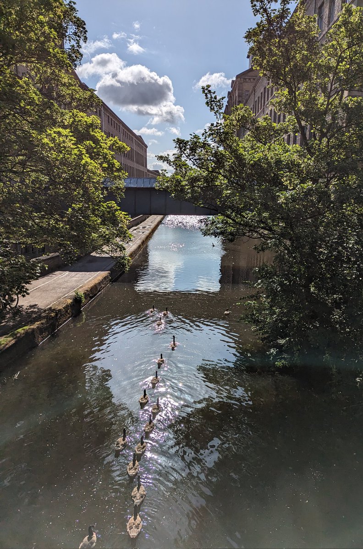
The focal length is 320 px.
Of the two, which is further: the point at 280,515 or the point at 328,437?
the point at 328,437

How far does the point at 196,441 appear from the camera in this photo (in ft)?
22.6

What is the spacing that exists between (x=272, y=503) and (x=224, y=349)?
5.94 metres

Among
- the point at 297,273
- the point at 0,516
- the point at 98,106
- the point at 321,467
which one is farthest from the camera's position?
the point at 98,106

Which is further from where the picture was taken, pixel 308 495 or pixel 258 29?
pixel 258 29

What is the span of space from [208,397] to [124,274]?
608 inches

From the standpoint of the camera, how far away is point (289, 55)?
9086 mm

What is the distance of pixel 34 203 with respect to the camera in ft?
33.2

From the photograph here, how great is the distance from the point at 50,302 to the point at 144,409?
783 centimetres

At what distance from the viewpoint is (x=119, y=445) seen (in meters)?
6.49

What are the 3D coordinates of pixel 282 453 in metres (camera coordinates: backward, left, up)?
(-6.54, -2.08, -3.70)

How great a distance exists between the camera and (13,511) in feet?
17.3

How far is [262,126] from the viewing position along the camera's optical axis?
10805mm

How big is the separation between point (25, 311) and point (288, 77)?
12.2 metres

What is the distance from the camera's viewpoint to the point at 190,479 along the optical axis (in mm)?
5926

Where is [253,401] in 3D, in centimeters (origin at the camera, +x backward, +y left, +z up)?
(-827, -188, -334)

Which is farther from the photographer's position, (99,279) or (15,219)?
(99,279)

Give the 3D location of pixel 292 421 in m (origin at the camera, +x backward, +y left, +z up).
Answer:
(-7.49, -2.62, -3.48)

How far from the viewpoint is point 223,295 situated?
1741 cm

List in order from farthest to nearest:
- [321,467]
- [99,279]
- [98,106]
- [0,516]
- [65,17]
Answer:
1. [99,279]
2. [98,106]
3. [65,17]
4. [321,467]
5. [0,516]

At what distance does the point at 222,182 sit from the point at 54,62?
240 inches

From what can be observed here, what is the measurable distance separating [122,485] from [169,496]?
2.89 ft

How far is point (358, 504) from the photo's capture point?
541 centimetres
